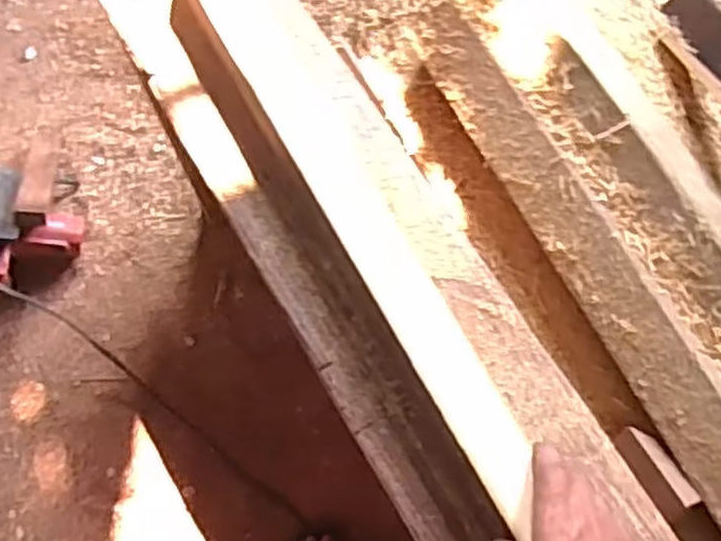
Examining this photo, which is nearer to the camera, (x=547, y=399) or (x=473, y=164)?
(x=547, y=399)

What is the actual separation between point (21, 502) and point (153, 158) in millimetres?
672

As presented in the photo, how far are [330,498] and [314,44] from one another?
0.805 m

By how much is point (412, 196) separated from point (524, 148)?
16.5cm

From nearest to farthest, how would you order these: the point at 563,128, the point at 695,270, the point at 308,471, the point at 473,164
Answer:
1. the point at 695,270
2. the point at 563,128
3. the point at 473,164
4. the point at 308,471

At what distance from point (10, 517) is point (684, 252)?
1.198 m

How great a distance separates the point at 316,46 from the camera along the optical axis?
91.0 centimetres

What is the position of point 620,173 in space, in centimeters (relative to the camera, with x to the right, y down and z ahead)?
(29.3, -10.9, 85.0)

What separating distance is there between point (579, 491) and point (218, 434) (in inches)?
37.93

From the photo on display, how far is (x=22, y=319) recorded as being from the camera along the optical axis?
150.2cm

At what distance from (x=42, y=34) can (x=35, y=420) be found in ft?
2.761

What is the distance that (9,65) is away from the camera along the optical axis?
1.740 meters

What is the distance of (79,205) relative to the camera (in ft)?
5.126

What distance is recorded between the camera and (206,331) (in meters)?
1.481

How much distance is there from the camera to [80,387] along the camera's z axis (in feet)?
4.785

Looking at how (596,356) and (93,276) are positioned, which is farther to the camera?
(93,276)

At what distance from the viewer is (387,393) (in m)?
0.736

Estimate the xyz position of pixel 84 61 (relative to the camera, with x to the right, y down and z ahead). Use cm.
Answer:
(-58.0, -44.4, 173.2)

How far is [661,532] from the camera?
0.683 m

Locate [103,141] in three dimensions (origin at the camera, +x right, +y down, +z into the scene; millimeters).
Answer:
(-511, -259, 1632)

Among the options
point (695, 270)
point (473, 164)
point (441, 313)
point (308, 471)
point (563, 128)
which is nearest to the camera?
point (441, 313)

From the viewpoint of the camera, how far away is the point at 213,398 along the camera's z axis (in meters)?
1.455
